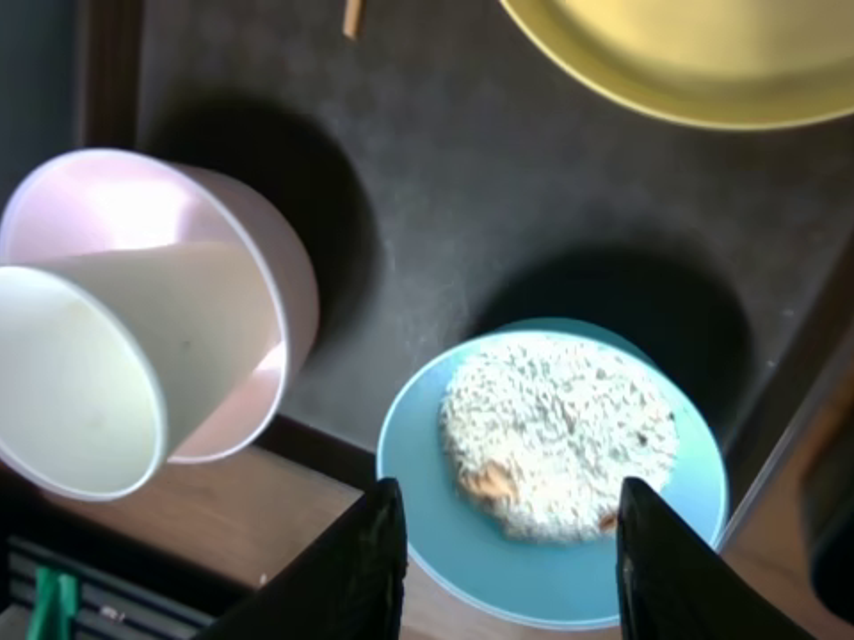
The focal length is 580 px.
Depth aside, aligning with the yellow plate @ (712, 63) needs a move of seven centimetres right and seven centimetres up.
The approach-axis offset between the TCP and the yellow plate @ (712, 63) is thirteen centimetres.
